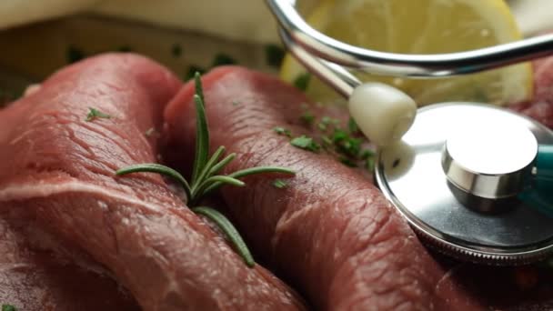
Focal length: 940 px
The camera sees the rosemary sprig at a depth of 22.3 centimetres.
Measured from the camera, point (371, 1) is 28.3 centimetres away.
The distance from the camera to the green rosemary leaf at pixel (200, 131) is 22.2 centimetres.
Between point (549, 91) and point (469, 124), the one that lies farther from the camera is point (549, 91).
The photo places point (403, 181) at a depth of 22.6 centimetres.
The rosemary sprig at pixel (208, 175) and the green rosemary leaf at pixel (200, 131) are 1.1 centimetres apart.
